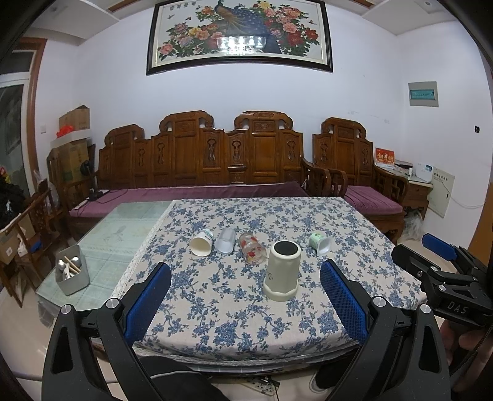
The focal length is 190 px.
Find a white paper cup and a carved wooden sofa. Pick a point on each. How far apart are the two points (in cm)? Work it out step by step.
White paper cup: at (202, 243), depth ≈ 57.9 cm
Carved wooden sofa: at (200, 160), depth ≈ 161.9 cm
Difference across the image ≈ 60.2 cm
Depth difference = 161.9 − 57.9 = 104.0 cm
Straight-line distance = √(difference across the image² + depth difference²) = √(60.2² + 104.0²) = 120.2 cm
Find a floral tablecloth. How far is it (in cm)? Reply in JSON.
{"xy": [234, 308], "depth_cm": 40.6}
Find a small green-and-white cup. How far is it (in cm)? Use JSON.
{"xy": [320, 244], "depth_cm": 57.2}
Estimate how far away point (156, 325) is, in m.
0.34
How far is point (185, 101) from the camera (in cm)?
147.4
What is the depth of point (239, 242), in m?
0.59
